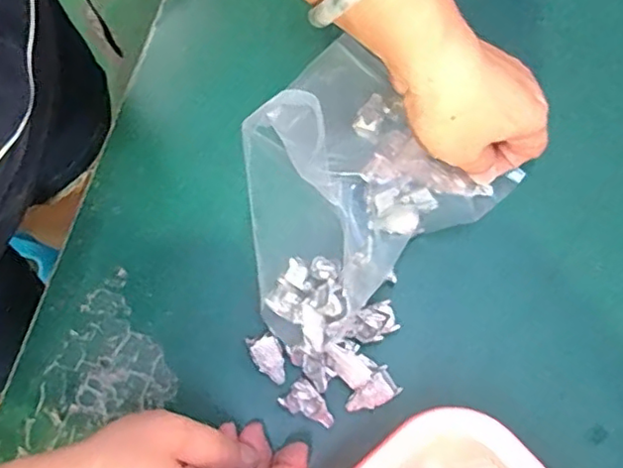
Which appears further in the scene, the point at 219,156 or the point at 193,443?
the point at 219,156

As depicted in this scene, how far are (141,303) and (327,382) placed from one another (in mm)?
122

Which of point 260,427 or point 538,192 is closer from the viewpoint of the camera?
point 260,427

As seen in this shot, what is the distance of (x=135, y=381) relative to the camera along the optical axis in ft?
1.18

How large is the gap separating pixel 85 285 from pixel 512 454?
259 mm

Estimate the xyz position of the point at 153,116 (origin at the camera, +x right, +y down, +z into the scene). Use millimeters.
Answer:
(-105, -78, 408)

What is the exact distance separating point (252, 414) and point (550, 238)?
8.26 inches

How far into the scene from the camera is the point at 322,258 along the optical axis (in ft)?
1.21

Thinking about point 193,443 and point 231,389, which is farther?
point 231,389

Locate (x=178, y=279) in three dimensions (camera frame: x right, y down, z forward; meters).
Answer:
(-0.081, 0.028, 0.376)

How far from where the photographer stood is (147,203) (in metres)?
0.39

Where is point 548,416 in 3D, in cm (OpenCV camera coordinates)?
(13.6, 10.5, 35.1)

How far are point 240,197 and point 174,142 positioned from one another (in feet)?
0.20

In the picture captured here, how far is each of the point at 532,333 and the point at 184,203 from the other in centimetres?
22.8

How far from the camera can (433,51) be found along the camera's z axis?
0.29 m

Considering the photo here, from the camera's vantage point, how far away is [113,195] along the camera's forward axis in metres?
0.39

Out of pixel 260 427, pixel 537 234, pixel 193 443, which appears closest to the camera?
pixel 193 443

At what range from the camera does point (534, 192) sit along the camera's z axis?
38.4 centimetres

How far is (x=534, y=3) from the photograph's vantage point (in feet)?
1.38

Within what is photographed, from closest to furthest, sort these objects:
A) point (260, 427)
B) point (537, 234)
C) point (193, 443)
point (193, 443)
point (260, 427)
point (537, 234)

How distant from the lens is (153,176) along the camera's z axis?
0.39 metres

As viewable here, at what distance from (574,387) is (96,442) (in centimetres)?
26.4

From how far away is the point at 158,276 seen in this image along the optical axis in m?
0.38
